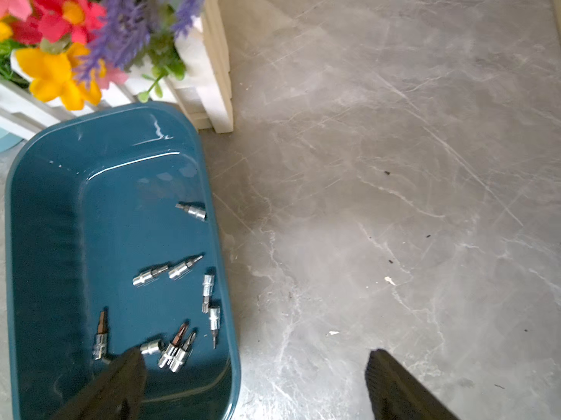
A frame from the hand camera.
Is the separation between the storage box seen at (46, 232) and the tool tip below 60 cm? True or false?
true
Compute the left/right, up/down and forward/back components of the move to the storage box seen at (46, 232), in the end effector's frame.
left 18.7 cm, then down 2.9 cm, then forward 13.7 cm
